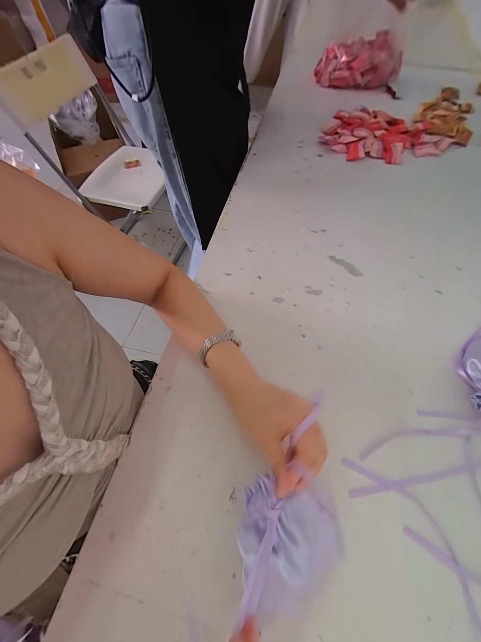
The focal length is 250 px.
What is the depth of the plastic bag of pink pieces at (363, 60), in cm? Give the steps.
Endpoints: (313, 76), (402, 53)
True span: about 26.7 cm
Span in pixels = sqrt((402 - 313)^2 + (76 - 53)^2) = 92 px
Distance from the camera = focal length * true span / span in pixels = 250 * 26.7 / 92 = 72.6 cm
